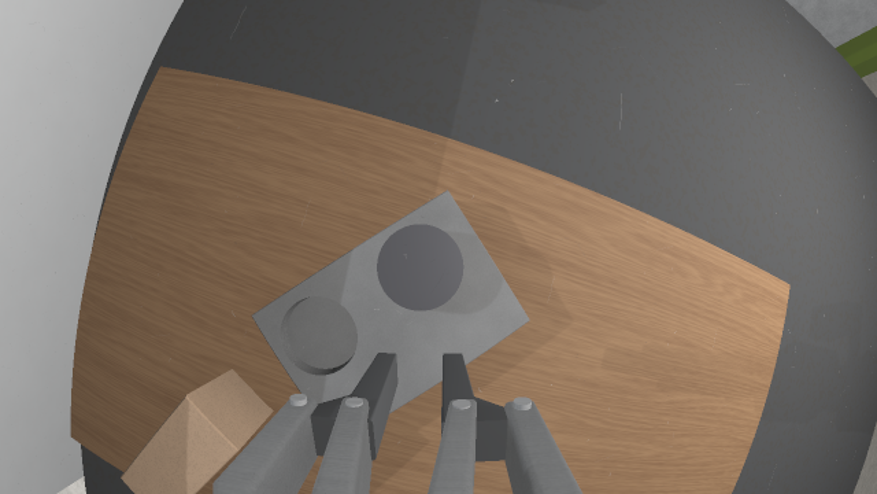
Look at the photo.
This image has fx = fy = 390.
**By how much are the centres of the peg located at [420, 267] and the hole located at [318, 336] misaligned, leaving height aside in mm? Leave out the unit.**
63

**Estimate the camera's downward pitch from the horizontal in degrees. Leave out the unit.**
82

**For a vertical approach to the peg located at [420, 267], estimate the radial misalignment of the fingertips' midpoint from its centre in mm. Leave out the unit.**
38

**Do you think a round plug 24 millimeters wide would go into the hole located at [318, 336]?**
yep

